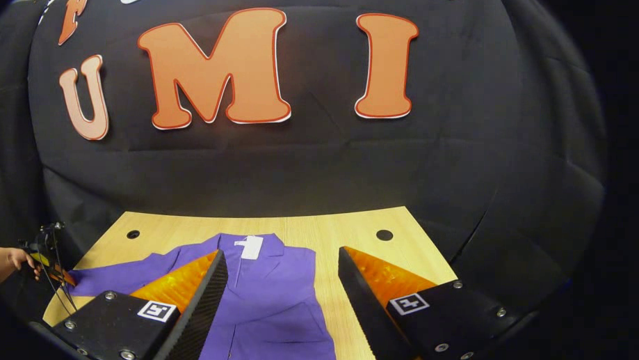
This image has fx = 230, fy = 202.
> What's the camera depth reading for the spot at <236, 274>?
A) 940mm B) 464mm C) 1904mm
B
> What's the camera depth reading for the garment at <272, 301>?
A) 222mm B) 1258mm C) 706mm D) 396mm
D
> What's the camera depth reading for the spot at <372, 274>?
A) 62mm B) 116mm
B
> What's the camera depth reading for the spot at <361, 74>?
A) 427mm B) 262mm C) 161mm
A
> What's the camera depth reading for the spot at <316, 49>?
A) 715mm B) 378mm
B
